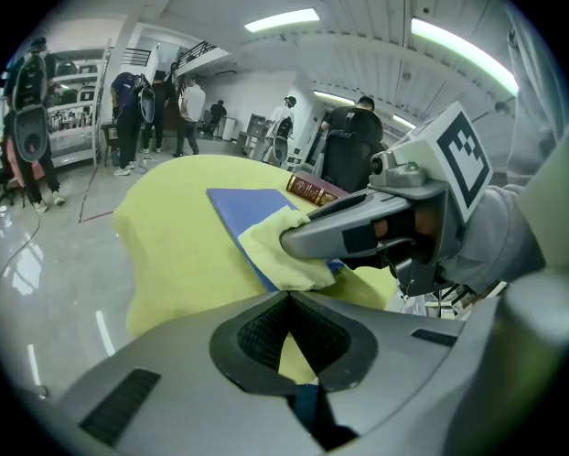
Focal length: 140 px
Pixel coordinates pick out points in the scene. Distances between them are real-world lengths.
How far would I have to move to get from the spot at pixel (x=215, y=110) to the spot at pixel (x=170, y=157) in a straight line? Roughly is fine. 252 cm
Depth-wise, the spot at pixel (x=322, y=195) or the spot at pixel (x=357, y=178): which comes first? The spot at pixel (x=322, y=195)
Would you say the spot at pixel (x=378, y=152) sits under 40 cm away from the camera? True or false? False
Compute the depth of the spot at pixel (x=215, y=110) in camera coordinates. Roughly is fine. 321 cm
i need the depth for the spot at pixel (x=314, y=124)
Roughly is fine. 433 cm
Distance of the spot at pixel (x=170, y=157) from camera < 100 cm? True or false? False
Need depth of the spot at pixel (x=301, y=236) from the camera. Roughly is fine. 11 cm
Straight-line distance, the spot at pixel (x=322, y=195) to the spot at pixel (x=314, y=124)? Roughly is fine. 560 cm
